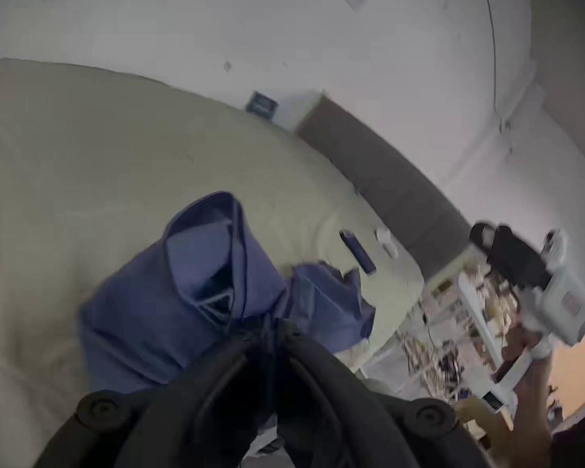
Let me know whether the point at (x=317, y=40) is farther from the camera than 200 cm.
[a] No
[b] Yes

a

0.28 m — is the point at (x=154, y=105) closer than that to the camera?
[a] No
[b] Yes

a

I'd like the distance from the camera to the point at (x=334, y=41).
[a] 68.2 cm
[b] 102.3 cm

b

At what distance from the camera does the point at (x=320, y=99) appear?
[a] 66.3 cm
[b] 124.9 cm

b

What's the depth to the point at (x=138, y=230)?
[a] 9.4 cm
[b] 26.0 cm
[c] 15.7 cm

b

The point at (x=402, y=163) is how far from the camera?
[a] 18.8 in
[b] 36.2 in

b

